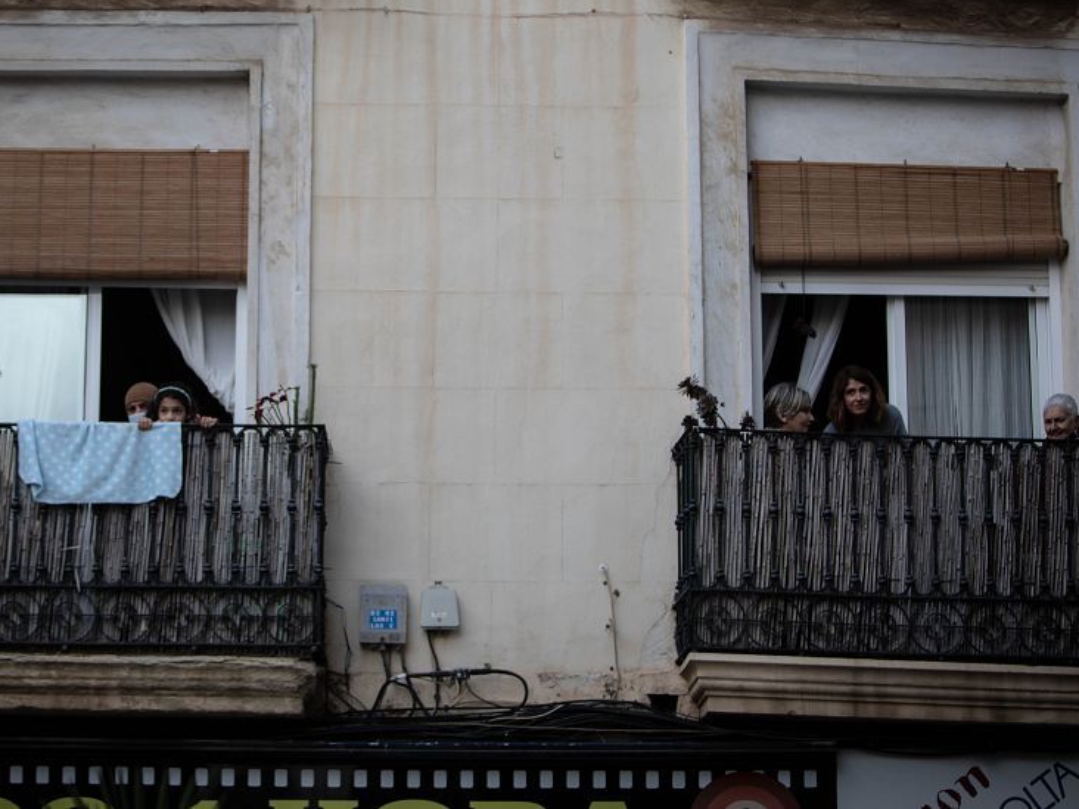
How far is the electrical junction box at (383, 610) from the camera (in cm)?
1313.3
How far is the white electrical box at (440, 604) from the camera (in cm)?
1318.0
